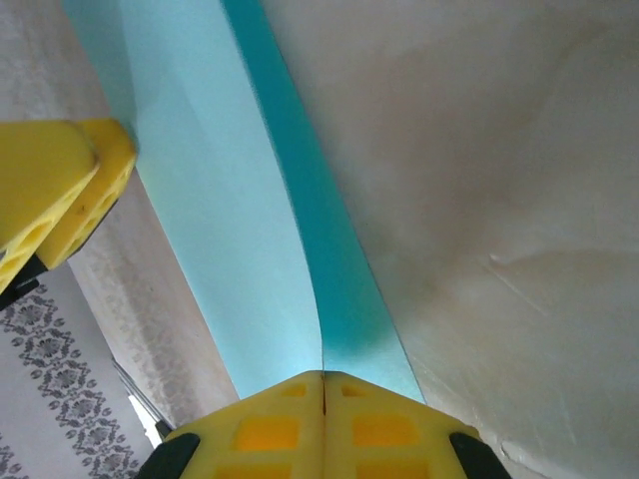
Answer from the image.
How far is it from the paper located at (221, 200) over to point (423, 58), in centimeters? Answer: roughly 7.7cm
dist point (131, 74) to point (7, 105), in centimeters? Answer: The distance is about 37.1cm.
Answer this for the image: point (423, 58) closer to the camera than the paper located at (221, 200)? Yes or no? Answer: yes
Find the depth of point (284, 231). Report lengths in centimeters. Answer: It's 10.6cm away.
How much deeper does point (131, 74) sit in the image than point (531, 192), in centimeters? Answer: Point (131, 74) is farther by 7.0cm.
